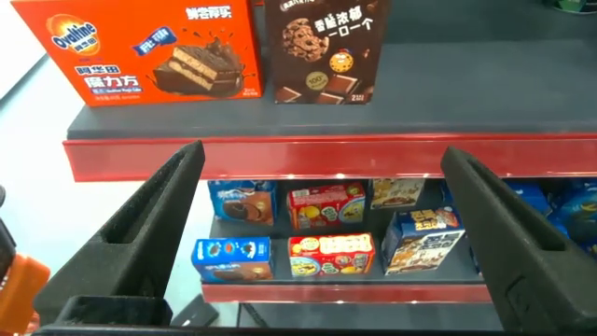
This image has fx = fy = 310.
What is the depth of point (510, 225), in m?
0.086
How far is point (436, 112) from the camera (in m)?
0.266
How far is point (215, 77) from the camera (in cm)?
26.0
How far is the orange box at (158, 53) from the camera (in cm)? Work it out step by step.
Real span: about 16.7 cm
Edge pixels: (48, 53), (258, 53)
Apparent span = 258 - 48 = 210 px
Distance from the camera = focal length * real span / apparent span = 310 * 16.7 / 210 = 24.7 cm
